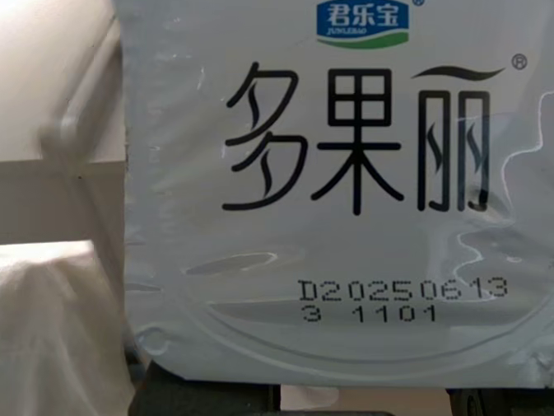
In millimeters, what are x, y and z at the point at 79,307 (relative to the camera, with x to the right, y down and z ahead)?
(-264, 133, 738)

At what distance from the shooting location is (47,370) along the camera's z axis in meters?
0.762

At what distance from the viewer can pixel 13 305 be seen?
0.736 m

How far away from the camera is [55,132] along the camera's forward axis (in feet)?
1.355

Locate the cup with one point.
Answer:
[370,137]

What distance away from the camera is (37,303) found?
73.0 centimetres

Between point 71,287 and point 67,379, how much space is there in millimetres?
134

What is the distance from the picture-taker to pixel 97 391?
30.16 inches

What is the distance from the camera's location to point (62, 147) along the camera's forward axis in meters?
0.414

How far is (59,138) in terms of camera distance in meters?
0.413

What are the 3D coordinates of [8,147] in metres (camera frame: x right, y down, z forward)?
(-0.215, -0.049, 0.438)

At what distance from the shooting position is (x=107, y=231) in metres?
0.482
